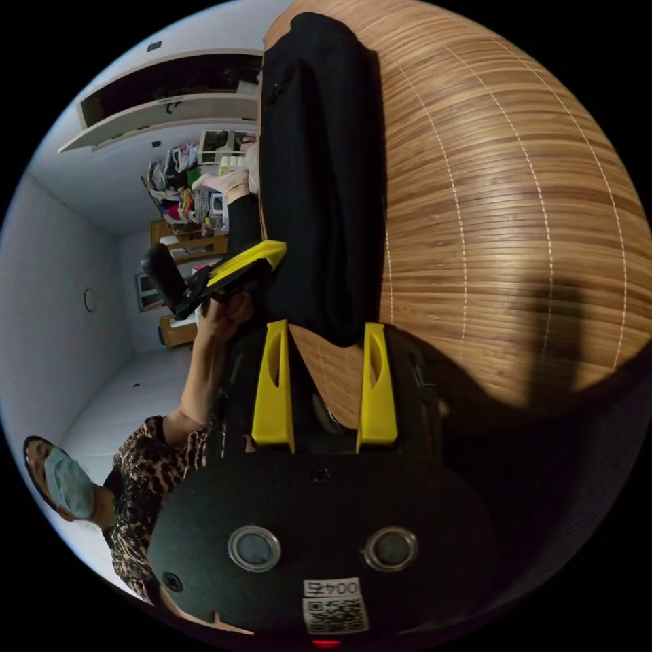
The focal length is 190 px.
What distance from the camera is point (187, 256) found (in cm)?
357.7

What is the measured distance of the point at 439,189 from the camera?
10.2 cm

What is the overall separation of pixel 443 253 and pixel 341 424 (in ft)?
1.095

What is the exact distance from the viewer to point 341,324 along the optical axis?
18.6 centimetres

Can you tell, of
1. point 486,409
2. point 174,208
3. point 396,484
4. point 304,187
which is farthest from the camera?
point 174,208

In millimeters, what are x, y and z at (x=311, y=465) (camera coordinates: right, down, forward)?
(-5, 39, 48)

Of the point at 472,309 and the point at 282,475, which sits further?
the point at 472,309

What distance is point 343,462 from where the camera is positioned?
1.91 inches

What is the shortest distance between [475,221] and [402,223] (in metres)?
0.061

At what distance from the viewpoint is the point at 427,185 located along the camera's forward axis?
0.108 meters

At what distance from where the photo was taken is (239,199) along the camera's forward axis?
54.0 cm

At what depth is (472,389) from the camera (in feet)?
0.393

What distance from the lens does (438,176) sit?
0.099 meters

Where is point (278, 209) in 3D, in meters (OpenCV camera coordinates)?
(-0.064, -0.156, 0.209)

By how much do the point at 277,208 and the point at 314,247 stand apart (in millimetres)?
102

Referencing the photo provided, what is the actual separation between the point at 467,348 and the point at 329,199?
176mm

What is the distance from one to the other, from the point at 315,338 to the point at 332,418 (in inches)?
6.80

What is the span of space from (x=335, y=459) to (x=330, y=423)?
0.346 m

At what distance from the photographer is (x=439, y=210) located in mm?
109

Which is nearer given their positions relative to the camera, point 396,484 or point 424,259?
point 396,484

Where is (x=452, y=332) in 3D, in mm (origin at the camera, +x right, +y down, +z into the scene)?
(95, 0, 127)

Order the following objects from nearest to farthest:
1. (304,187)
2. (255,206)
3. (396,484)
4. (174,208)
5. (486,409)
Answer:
(396,484), (486,409), (304,187), (255,206), (174,208)
